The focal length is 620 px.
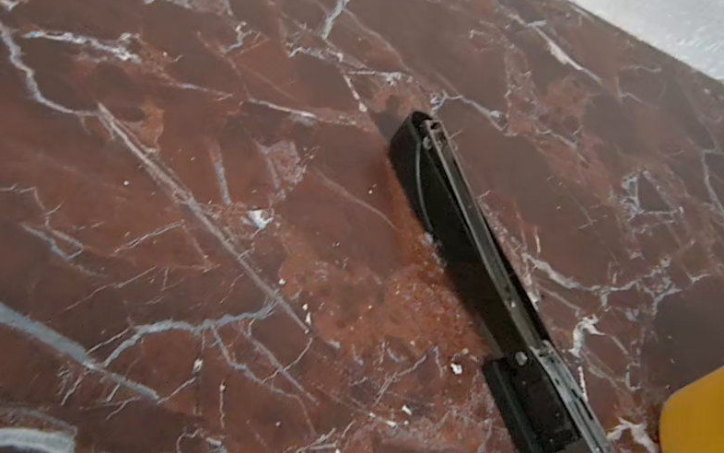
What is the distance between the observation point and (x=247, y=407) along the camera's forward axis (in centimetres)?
25.4

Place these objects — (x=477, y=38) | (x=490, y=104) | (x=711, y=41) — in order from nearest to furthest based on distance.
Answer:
(x=490, y=104)
(x=477, y=38)
(x=711, y=41)

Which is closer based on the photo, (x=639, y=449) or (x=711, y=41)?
(x=639, y=449)

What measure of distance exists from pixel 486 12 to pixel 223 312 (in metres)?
0.393

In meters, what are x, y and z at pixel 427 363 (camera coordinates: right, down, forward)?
(0.031, 0.063, 0.319)

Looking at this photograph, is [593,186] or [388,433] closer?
[388,433]

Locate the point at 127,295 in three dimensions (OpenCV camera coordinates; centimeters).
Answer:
(-9.7, 2.6, 24.8)

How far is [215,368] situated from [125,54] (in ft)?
0.523

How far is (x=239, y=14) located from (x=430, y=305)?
0.198 meters

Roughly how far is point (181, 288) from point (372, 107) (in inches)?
7.28

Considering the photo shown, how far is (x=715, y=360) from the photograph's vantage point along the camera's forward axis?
462mm

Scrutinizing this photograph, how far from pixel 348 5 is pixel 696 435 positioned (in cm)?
32.7

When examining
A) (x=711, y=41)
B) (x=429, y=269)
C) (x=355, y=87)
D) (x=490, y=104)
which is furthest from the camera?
(x=711, y=41)

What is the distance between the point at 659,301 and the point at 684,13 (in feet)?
1.457

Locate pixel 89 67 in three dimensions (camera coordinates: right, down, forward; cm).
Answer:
(-13.5, -7.3, 29.1)

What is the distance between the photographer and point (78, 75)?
285mm

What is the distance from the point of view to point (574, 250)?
0.437 m

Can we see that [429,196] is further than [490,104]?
No

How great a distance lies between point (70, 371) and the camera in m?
0.222

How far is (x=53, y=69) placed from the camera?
279 mm

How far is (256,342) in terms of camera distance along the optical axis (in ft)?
0.887

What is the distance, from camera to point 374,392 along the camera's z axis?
29.1 centimetres

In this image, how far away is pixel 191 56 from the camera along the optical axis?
332mm
